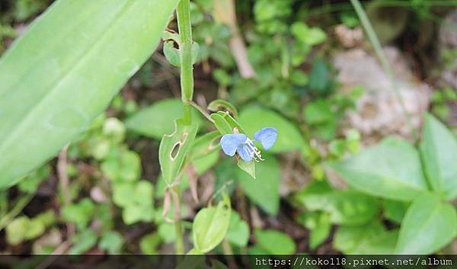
Between the rock near column 381, row 93 and the blue flower near column 248, row 144, the distance is ten inches.
In this image, the depth of the rock near column 381, row 93 is roughly twenty inches.
Ranking the blue flower and the broad green leaf near column 385, row 171 by depth, the farther comes out as the broad green leaf.
distance from the spot at pixel column 359, row 55 to the broad green leaf near column 385, row 171 is roughly six inches
The spot at pixel column 220, row 169 lies at roughly seventeen inches from the camera.
The distance from the camera to the spot at pixel column 445, row 113 comes out to twenty inches.
Between the spot at pixel column 62, row 57 and the spot at pixel column 359, row 55, the object deeper in the scene is the spot at pixel column 359, row 55.
The straight-line distance between the spot at pixel column 62, row 57 and the spot at pixel column 445, row 113 is thirteen inches.
